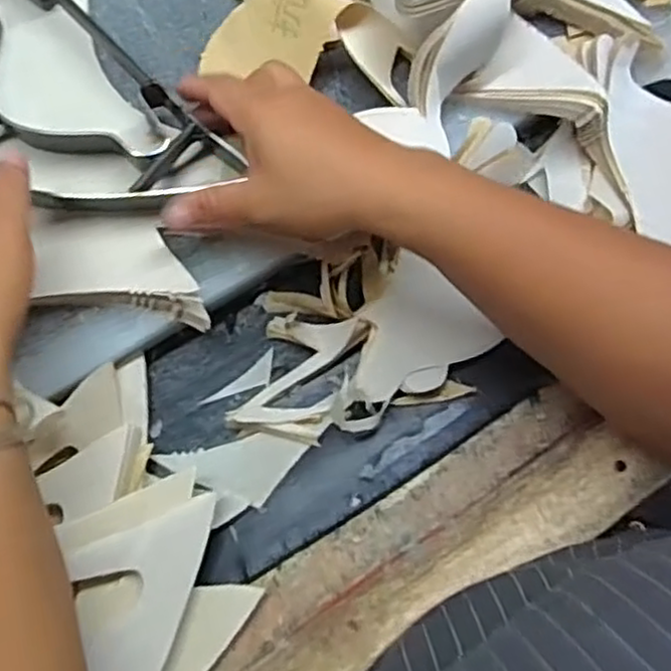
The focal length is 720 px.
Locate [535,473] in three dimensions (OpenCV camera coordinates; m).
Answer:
(0.110, 0.072, 0.429)

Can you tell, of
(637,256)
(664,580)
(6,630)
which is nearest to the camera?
(664,580)

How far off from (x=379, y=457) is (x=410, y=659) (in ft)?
0.380

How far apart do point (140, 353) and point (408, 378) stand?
16.0 cm

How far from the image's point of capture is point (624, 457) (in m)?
0.415

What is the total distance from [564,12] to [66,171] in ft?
1.103

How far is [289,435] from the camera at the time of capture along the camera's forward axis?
443mm

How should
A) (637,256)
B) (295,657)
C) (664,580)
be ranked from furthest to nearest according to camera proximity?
(295,657) > (637,256) > (664,580)

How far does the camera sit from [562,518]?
408 millimetres

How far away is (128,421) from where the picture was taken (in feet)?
1.423

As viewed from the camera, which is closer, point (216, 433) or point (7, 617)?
point (7, 617)

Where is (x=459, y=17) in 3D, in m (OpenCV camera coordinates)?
(0.070, -0.180, 0.387)

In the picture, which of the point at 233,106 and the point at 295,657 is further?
the point at 295,657

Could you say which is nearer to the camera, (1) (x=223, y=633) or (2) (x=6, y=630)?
(2) (x=6, y=630)

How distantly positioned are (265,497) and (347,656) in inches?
3.57

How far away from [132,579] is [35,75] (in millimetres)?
300

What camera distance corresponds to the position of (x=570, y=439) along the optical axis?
439 millimetres

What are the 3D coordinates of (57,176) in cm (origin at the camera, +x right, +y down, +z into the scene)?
(-16.8, -9.6, 41.4)

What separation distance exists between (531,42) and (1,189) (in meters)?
0.329

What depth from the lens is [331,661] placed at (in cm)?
39.0

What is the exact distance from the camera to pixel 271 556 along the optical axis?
0.421 m

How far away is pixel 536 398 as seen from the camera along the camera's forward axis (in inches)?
17.76

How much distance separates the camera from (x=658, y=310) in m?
0.334
